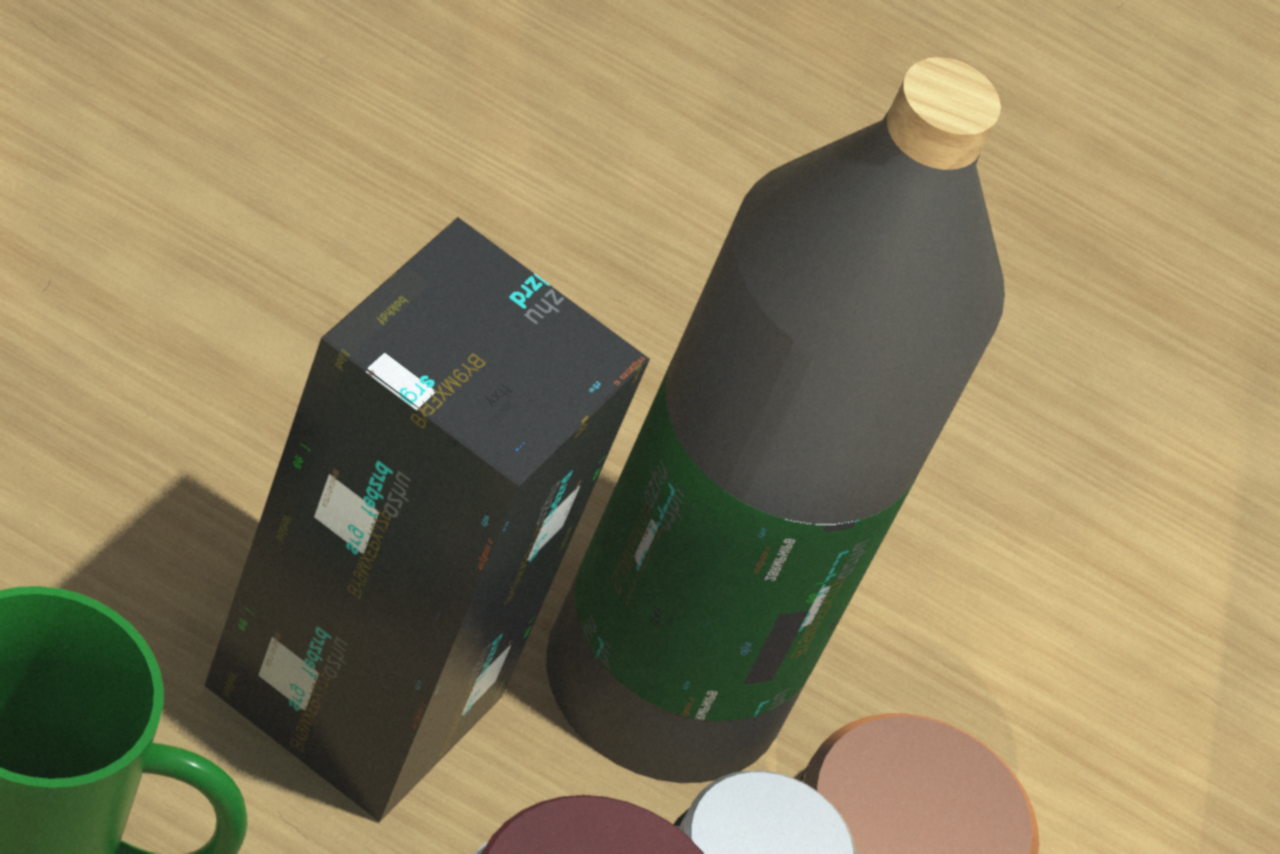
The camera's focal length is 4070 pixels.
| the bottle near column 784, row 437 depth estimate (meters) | 1.26 |
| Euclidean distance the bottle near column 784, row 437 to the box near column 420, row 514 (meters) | 0.11 |
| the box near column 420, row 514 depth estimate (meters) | 1.25 |
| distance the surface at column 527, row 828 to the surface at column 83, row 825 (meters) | 0.14 |
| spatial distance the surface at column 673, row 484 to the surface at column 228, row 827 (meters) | 0.18 |
